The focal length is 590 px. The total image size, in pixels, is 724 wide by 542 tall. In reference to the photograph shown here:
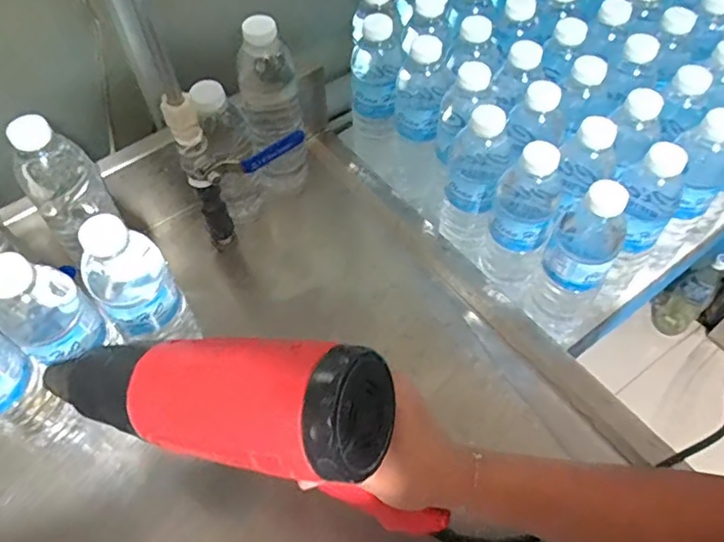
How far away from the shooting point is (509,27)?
2.171 feet

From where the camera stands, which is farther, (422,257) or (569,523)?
(422,257)

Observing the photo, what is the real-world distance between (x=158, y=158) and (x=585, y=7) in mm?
540

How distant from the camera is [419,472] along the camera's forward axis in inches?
14.35

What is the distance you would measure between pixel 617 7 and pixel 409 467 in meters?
0.52

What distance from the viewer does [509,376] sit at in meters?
0.56

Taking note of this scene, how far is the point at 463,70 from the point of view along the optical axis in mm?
562

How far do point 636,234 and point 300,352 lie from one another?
375 millimetres

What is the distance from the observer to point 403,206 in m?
0.70

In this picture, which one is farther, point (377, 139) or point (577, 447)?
point (377, 139)

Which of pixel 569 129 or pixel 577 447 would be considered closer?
pixel 577 447

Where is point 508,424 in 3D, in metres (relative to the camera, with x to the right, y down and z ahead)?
(0.131, 0.137, 0.522)

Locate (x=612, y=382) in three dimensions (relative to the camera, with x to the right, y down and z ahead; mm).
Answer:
(744, 332, 1736)

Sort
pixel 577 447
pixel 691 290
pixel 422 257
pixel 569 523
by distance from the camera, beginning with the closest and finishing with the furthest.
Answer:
1. pixel 569 523
2. pixel 577 447
3. pixel 422 257
4. pixel 691 290

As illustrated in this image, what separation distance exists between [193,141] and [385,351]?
25.7 centimetres

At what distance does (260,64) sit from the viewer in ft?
1.86

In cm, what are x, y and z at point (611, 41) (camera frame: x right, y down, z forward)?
(28.1, -25.8, 65.9)

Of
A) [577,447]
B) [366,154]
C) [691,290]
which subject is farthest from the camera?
[691,290]

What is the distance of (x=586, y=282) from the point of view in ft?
1.74

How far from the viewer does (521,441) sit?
1.688 ft

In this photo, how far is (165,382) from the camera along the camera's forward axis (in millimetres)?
346

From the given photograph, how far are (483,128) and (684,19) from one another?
0.866 ft

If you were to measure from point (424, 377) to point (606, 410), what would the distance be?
0.17m
